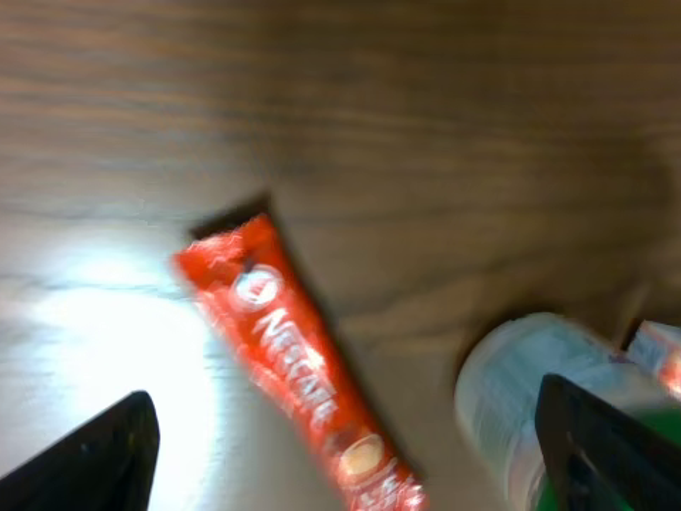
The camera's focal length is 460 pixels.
I want to know how far the surface at 119,242 is from the camera.
Options: 0.16 meters | 0.26 meters
-> 0.16 meters
Where along the depth axis is the surface at 443,444, counting from the camera?
Options: 0.44 meters | 0.21 meters
-> 0.21 meters
What's the z-distance of the red sachet at 297,361 from the camera?
Options: 0.08 meters | 0.02 meters | 0.04 meters | 0.17 meters
-> 0.17 meters
which one is more distant the surface at 80,240 or the surface at 636,180
Options: the surface at 80,240 | the surface at 636,180
-> the surface at 636,180
How far from the camera would you say the surface at 456,298 is?
Options: 0.19 meters | 0.36 meters | 0.70 meters
-> 0.19 meters
The surface at 29,374 — depth?
Options: 0.17 meters | 0.28 meters
-> 0.17 meters
From the camera, how far is the surface at 291,402?
Options: 0.09 meters | 0.33 meters | 0.17 meters
-> 0.17 meters
For the log: distance between the surface at 443,444 and the red sachet at 297,361?
Options: 0.05 meters | 0.09 meters | 0.01 meters | 0.03 meters
-> 0.09 meters
